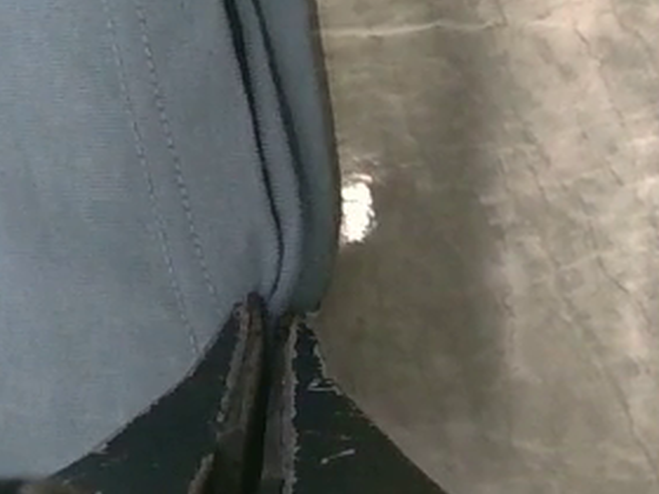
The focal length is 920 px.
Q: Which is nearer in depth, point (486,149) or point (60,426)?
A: Point (486,149).
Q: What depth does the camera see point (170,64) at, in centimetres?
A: 15 cm.
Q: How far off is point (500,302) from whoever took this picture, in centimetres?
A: 15 cm.
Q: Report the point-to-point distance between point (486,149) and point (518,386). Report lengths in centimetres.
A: 4 cm.
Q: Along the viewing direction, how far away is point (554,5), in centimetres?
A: 14 cm.
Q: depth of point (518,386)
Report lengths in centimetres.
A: 15 cm.
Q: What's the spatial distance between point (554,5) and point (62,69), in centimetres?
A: 8 cm.
